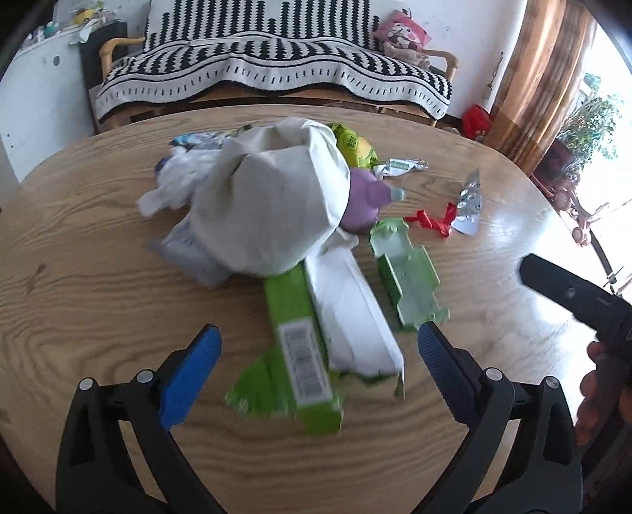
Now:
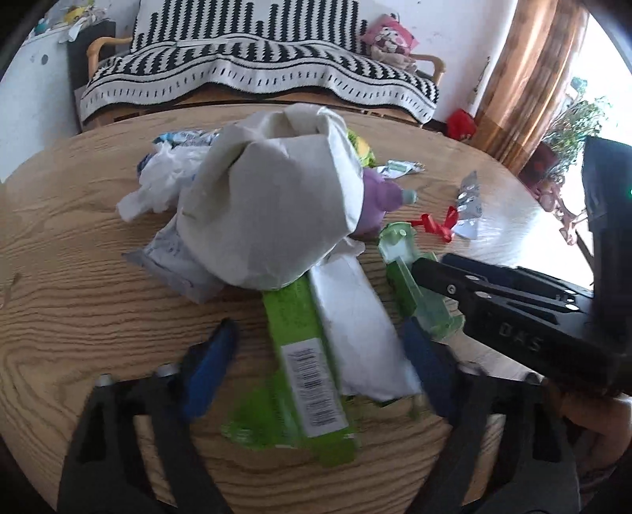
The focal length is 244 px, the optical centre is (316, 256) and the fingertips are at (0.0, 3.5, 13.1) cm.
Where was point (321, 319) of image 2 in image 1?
[313, 303]
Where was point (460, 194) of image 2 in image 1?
[462, 191]
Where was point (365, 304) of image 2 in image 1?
[355, 291]
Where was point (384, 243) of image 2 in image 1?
[375, 238]
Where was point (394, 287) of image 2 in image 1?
[383, 278]
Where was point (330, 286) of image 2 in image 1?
[322, 275]
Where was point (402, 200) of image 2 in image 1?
[391, 198]
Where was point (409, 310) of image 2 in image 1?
[395, 299]
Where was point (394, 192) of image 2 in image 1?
[383, 191]
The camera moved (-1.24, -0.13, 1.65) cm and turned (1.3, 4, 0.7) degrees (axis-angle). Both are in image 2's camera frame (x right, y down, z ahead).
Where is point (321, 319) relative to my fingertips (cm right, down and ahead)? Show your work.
Same point in image 1: (313, 303)
Lens distortion: small
With the camera's turn undone = (313, 303) rotated by (-1.3, -4, -0.7) degrees = (296, 309)
Disparity in x = 296 - 321 = -25 px
Pixels from centre = 296 - 316 = -20 px
Depth = (focal length · move right - pixels from centre · move ahead) / disparity = (244 · (-1.24) - (-20) · 1.65) / (-25) = (-302.56 - (-33)) / (-25) = -269.56 / (-25) = 10.8 cm
Right of the camera = (x - centre x) · depth / focal length = (321 - 316) · 10.8 / 244 = 0.2 cm
Down from the camera = (y - centre y) · depth / focal length = (319 - 256) · 10.8 / 244 = 2.8 cm
Offset = (right, down, depth) - fingertips = (0.2, 2.8, 10.8) - (0.0, 3.5, 13.1) = (0.2, -0.7, -2.3) cm
Between the fingers? maybe
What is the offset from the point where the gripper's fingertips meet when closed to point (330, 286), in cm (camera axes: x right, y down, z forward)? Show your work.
Same point in image 1: (322, 275)
Lens distortion: small
With the camera's turn undone = (322, 275) rotated by (-1.3, -4, -0.7) degrees = (305, 281)
Disparity in x = 305 - 330 = -25 px
Pixels from centre = 305 - 316 = -11 px
Depth = (focal length · move right - pixels from centre · move ahead) / disparity = (244 · (-1.24) - (-11) · 1.65) / (-25) = (-302.56 - (-18.15)) / (-25) = -284.41 / (-25) = 11.4 cm
Right of the camera = (x - centre x) · depth / focal length = (330 - 316) · 11.4 / 244 = 0.7 cm
Down from the camera = (y - centre y) · depth / focal length = (286 - 256) · 11.4 / 244 = 1.4 cm
Offset = (right, down, depth) - fingertips = (0.7, 1.4, 11.4) - (0.0, 3.5, 13.1) = (0.7, -2.1, -1.7) cm
Between the fingers? no
